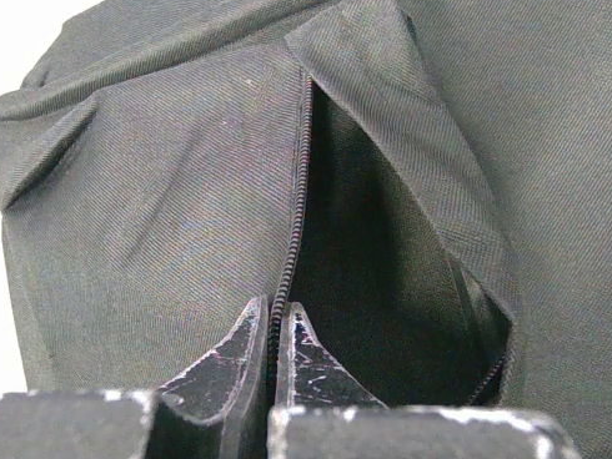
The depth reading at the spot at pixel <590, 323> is 17.7 cm.
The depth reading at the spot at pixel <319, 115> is 19.9 cm.
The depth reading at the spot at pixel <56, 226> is 22.8 cm.
